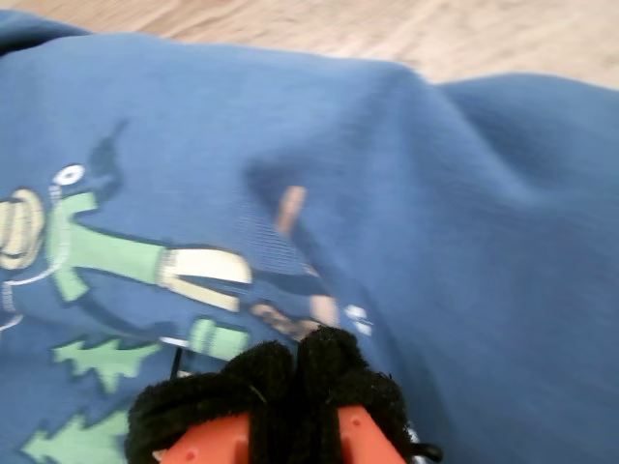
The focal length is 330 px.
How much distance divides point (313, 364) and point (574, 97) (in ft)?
0.43

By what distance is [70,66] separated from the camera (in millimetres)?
155

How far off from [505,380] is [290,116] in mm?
120

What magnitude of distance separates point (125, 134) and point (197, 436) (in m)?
0.12

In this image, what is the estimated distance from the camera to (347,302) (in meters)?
0.12

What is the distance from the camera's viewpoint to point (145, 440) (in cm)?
7.6

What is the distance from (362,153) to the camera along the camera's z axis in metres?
0.13

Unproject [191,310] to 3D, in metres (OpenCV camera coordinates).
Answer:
(-0.035, 0.031, 0.127)

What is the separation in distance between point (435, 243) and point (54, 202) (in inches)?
6.29

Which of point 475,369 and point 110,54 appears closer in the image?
point 475,369

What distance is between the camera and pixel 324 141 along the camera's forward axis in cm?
12.8

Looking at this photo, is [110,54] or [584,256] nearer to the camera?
[584,256]

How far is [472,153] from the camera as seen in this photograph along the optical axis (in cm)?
11.9

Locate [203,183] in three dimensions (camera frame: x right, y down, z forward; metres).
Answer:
(-0.032, -0.019, 0.132)

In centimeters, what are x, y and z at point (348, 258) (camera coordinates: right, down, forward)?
(2.5, 1.0, 12.4)

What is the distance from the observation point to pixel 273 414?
0.268 feet

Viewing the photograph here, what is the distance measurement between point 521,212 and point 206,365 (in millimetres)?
127

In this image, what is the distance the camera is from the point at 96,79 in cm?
15.2

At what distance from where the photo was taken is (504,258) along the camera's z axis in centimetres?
11.3

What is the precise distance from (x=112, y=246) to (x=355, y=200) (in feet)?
0.33
